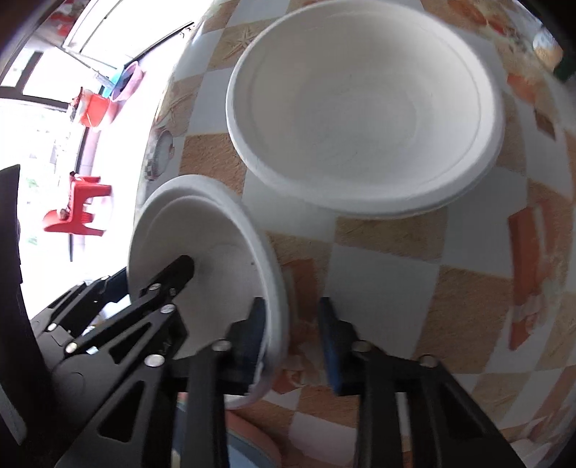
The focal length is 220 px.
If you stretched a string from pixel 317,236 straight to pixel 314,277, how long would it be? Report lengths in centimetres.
2.4 cm.

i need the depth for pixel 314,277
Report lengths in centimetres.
12.9 cm.

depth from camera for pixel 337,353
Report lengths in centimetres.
7.3 cm.

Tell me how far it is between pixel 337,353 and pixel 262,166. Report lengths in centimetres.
8.4 cm.

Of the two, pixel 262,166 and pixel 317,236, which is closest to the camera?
Pixel 262,166.

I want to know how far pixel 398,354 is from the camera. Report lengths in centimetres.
11.0 cm.

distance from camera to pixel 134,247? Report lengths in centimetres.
12.0 cm.

